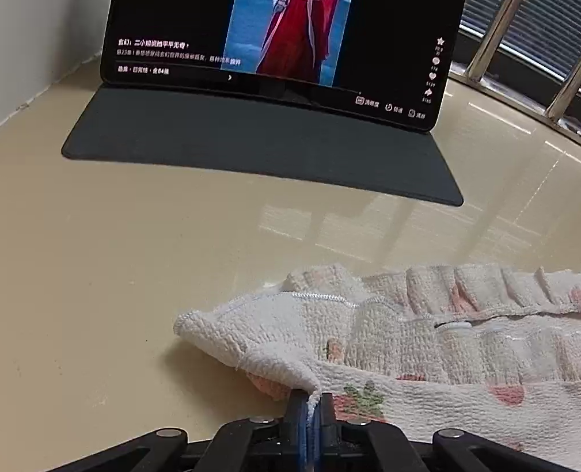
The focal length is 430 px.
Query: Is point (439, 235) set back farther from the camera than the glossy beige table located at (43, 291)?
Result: Yes
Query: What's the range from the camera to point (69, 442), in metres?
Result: That's 0.138 metres.
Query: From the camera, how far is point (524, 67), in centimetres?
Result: 50.3 centimetres or so.
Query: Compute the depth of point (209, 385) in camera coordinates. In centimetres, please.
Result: About 16.9 centimetres from the camera.
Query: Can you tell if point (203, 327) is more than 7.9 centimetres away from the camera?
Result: Yes
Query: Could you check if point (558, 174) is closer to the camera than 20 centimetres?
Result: No
